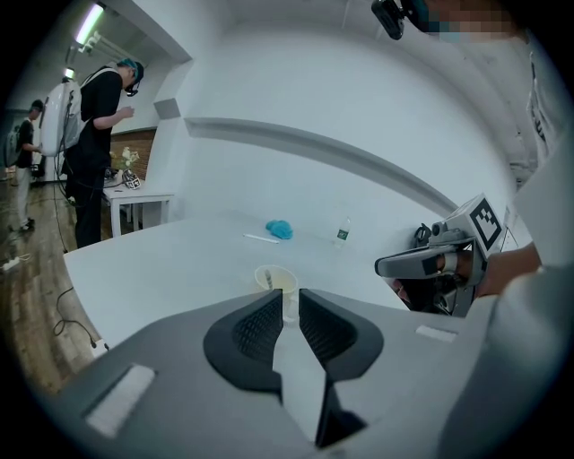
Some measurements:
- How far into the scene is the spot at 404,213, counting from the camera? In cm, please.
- 101.3 cm
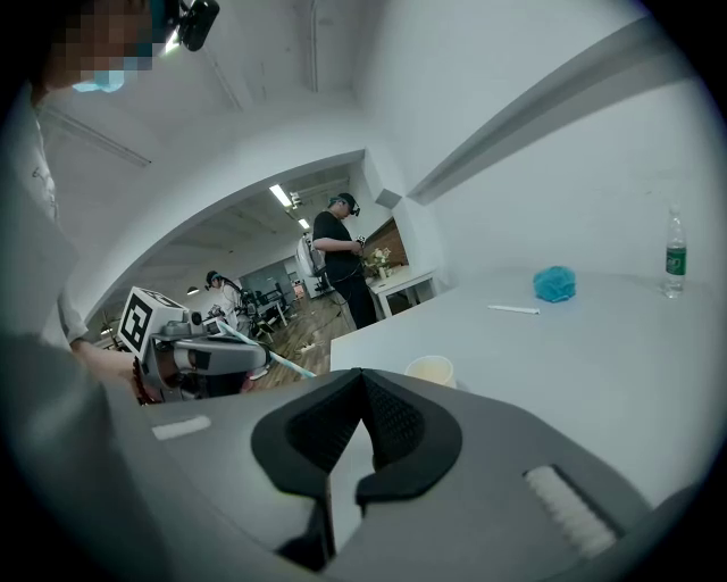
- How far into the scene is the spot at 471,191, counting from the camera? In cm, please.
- 95.5 cm
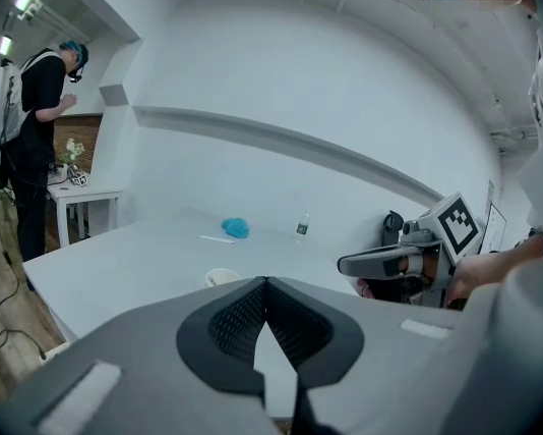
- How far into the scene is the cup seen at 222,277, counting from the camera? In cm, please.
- 34.9 cm
